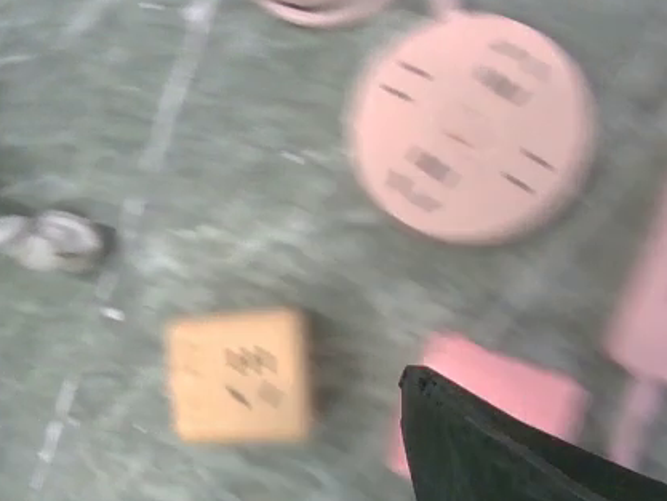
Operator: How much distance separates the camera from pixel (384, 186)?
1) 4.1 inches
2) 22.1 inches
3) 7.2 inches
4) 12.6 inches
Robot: 4
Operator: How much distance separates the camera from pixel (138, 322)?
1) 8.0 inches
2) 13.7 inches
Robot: 2
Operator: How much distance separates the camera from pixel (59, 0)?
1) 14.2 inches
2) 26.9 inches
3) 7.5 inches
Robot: 1
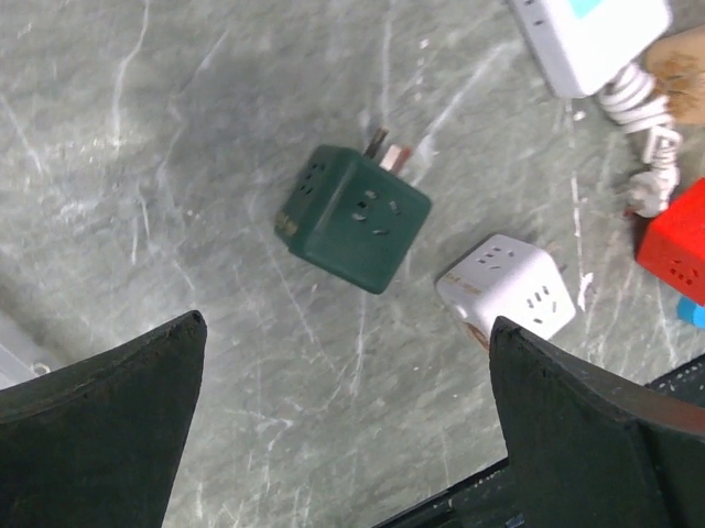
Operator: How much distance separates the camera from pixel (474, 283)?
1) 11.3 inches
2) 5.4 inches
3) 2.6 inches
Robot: 1
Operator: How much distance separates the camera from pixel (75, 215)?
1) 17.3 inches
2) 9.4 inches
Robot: 2
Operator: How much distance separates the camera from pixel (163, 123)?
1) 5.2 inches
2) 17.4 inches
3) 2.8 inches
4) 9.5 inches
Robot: 4
